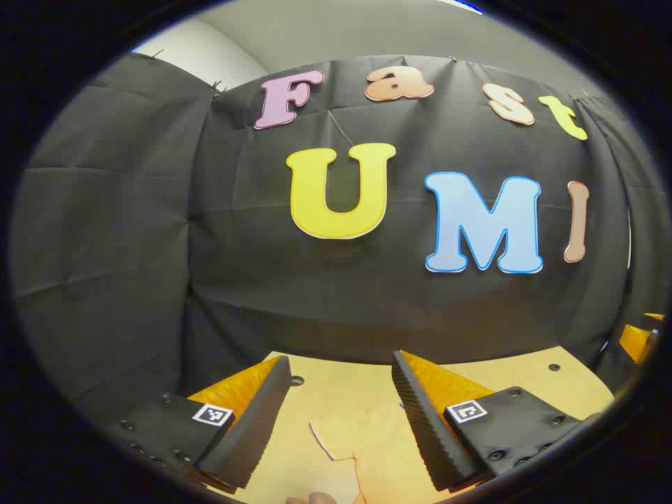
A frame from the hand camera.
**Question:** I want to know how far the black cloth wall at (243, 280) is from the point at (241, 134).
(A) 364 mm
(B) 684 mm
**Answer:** (B) 684 mm

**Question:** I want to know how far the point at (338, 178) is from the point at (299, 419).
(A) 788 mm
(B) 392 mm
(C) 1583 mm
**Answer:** (A) 788 mm

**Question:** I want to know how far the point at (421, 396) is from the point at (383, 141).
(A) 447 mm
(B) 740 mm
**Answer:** (B) 740 mm

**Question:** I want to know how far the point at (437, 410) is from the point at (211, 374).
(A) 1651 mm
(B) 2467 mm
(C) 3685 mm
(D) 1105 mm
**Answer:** (D) 1105 mm

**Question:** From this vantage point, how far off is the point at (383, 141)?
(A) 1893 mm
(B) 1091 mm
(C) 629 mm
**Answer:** (C) 629 mm

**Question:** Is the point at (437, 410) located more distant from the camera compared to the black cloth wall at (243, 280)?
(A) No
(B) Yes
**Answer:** (A) No

